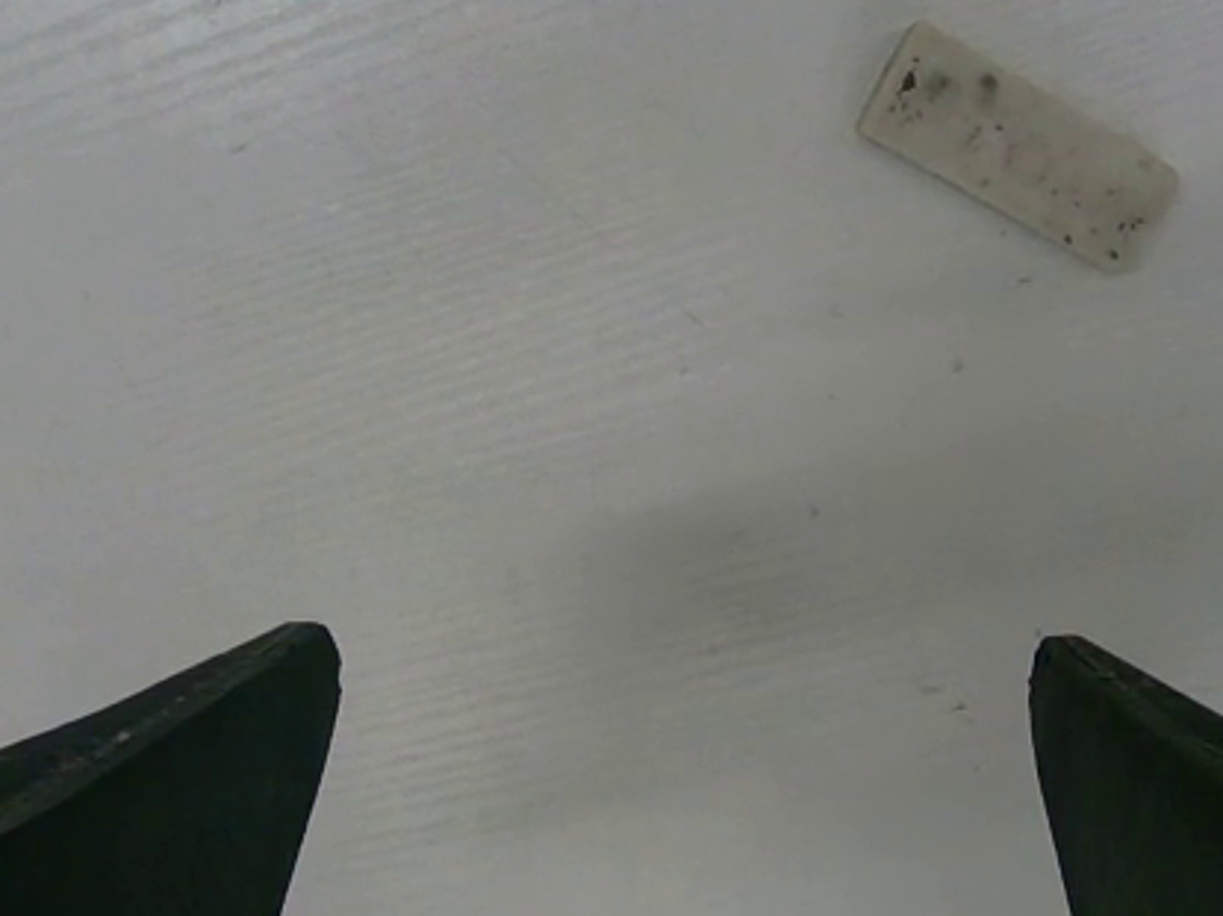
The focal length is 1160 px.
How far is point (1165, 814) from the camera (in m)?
0.105
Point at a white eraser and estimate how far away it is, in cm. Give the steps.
Position in the image: (950, 107)
Edges: (885, 74), (1155, 225)
Size in pixels = √((1155 − 885)² + (225 − 74)²) = 309 px
True size ≈ 5.4 cm
Depth = focal length × true size ÷ size in pixels = 1160 × 5.4 ÷ 309 = 20.3 cm
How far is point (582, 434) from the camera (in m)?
0.222
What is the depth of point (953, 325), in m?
0.215
